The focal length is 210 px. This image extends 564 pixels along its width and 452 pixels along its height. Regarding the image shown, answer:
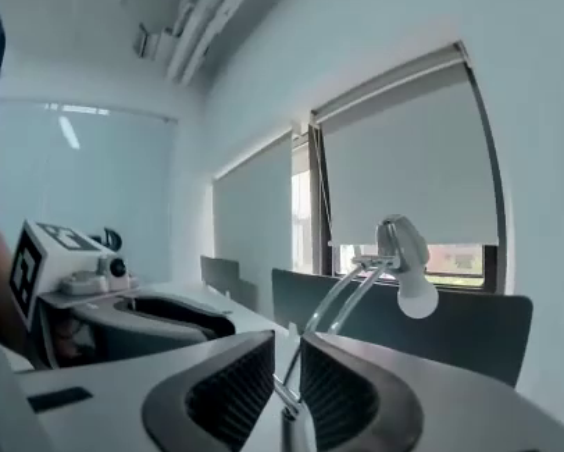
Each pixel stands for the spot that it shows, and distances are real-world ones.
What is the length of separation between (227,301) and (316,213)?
76.9 cm

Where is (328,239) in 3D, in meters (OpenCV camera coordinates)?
(0.236, 0.070, 1.043)

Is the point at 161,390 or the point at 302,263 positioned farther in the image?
the point at 302,263

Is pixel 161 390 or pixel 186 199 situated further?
pixel 186 199

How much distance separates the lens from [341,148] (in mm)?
944

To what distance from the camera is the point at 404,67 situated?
2.073 feet

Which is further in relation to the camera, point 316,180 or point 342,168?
point 316,180

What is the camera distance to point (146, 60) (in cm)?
177.3

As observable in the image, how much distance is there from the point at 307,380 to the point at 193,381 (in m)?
0.059

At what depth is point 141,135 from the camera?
71.06 inches

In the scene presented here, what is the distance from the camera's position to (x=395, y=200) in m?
0.736

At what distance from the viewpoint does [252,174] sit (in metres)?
1.481

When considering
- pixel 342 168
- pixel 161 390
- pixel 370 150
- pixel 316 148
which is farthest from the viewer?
pixel 316 148

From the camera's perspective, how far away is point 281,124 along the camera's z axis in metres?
1.149

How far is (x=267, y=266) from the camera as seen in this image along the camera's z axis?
1.271m

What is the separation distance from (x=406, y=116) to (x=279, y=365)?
992 millimetres

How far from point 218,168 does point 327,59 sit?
4.475 ft

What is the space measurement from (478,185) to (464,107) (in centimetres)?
27.4

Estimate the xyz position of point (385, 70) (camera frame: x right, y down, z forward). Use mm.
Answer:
(412, -637, 685)

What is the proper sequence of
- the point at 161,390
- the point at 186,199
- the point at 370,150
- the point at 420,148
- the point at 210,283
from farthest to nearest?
the point at 186,199 > the point at 210,283 > the point at 370,150 > the point at 420,148 > the point at 161,390

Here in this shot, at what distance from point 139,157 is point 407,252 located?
91.40 inches

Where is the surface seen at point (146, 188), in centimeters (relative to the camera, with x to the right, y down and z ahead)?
(-131.3, -36.6, 184.2)

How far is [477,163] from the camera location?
1.636ft
